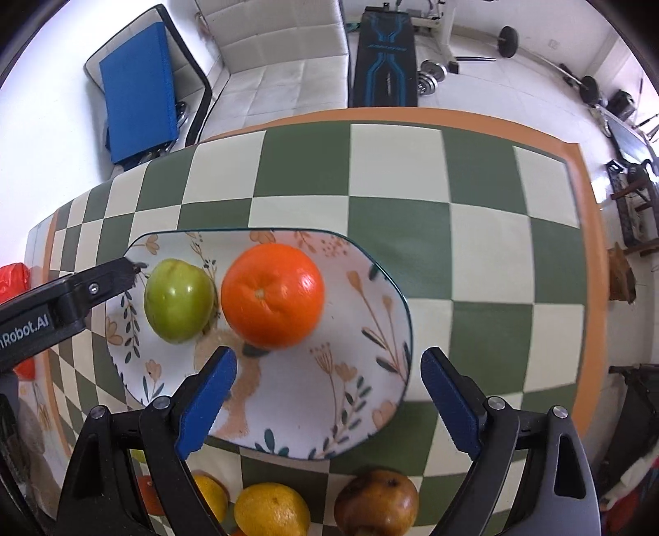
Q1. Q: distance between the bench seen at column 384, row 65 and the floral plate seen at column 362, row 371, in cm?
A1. 125.7 centimeters

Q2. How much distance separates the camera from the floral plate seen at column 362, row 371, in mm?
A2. Its depth is about 162 millimeters.

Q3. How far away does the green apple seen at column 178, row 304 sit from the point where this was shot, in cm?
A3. That's 14.3 centimeters.

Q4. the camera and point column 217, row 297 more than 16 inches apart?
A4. no

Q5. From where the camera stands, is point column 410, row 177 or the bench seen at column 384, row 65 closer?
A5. Point column 410, row 177 sits closer.

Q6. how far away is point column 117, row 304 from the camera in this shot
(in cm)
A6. Somewhere near 18.8 centimeters.

